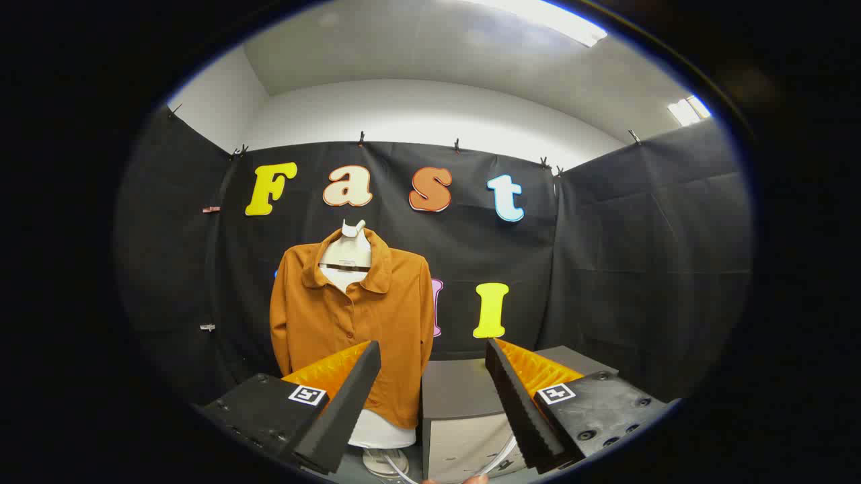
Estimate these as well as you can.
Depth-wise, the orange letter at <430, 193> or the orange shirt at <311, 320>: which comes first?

The orange shirt.

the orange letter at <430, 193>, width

16.1 cm.

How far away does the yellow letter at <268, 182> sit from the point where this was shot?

80.1 cm.

